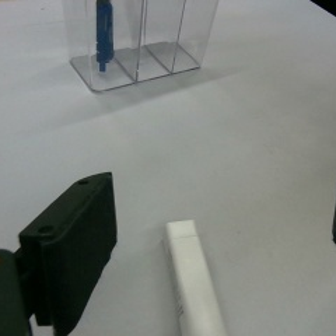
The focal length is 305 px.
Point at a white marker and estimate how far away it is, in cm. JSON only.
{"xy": [192, 279], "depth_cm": 16.8}
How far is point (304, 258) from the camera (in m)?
0.216
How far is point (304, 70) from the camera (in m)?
0.389
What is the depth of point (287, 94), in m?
0.345
